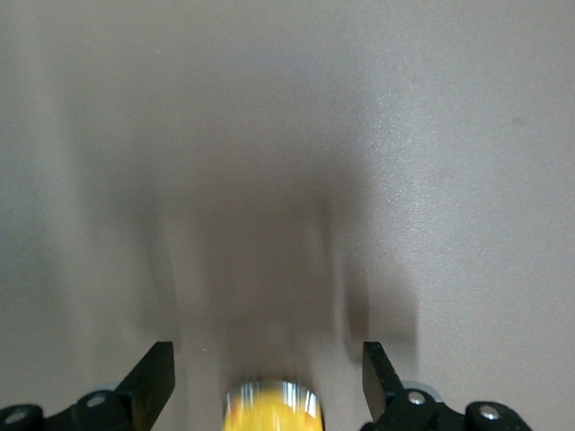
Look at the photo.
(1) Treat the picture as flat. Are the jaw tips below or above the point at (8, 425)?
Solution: above
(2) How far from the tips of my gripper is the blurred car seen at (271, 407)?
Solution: 2.4 cm
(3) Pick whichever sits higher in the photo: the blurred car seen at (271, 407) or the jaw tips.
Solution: the jaw tips
